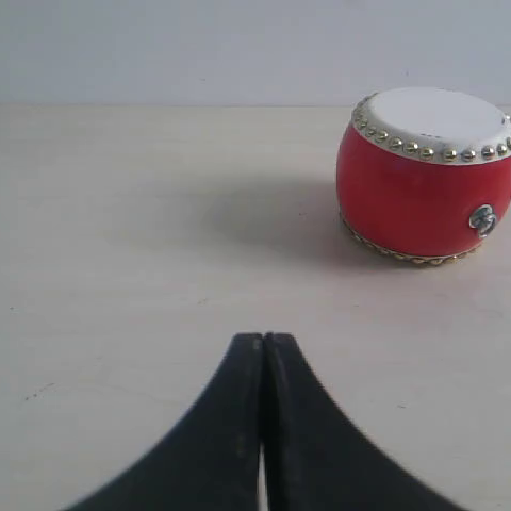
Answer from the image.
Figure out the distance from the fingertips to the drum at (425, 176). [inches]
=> about 10.6 in
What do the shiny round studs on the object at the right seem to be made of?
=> Shiny metal
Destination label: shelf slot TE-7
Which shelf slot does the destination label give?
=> The destination label gives shelf slot TE-7.
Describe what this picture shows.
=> A red drum with a white top and shiny studs sits on a pale, lightly scuffed surface, with a dark gripper visible at the bottom edge.
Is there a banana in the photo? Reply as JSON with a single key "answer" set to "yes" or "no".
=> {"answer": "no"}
